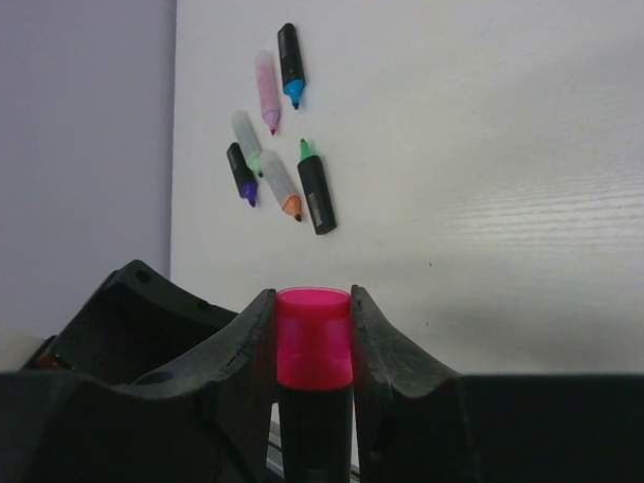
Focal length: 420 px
<question>Given 0.5 metres, is point (512, 108) nearer the camera than that?</question>
<answer>Yes.</answer>
<question>How far away from the viewer does point (46, 298) sit (m)?</question>
<answer>0.592 metres.</answer>
<question>As seen in the photo, which lies farther from the camera: point (624, 108) or point (75, 462)?</question>
<answer>Point (624, 108).</answer>
<question>For this image, determine the depth of point (453, 186). Use m.</question>
<answer>0.295 metres.</answer>
